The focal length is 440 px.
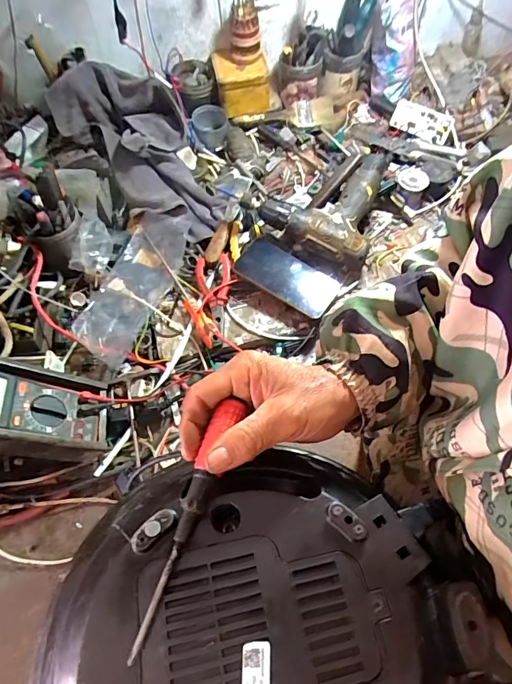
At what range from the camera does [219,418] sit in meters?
0.304

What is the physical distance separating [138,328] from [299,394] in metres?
0.461

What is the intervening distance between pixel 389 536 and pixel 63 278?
683mm

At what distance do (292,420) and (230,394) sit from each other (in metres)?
0.052

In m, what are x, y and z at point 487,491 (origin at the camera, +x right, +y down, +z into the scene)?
(0.146, 0.095, 0.257)

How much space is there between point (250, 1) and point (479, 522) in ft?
3.514

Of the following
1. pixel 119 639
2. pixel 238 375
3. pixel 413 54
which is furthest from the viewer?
pixel 413 54

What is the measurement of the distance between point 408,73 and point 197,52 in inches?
18.93

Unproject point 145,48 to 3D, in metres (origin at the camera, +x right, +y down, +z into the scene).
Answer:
(-0.244, -0.654, 1.080)

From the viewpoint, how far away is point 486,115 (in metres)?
0.928

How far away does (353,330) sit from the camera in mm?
328

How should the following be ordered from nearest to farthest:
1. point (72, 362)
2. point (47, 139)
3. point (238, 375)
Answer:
point (238, 375) → point (72, 362) → point (47, 139)

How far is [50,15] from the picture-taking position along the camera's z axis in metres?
1.024

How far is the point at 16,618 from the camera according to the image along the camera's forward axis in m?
0.515

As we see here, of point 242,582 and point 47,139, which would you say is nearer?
point 242,582

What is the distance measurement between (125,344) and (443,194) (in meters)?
0.637

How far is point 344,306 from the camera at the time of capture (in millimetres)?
342

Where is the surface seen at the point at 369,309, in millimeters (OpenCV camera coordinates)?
(87, -22, 330)

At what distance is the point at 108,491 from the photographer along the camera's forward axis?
0.594 metres

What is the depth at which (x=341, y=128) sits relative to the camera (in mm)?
976

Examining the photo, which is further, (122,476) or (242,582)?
(122,476)

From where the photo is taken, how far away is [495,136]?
0.908 m
